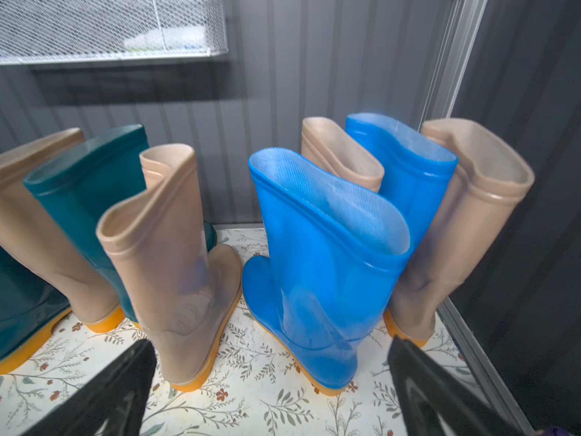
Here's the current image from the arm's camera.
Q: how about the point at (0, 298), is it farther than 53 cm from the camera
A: nope
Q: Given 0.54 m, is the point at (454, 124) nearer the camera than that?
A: yep
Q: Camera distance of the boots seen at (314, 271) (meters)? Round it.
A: 0.21 m
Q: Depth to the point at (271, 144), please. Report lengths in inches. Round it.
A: 21 in
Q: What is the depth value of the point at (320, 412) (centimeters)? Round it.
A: 32 cm
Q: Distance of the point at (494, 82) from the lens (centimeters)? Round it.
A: 38 cm
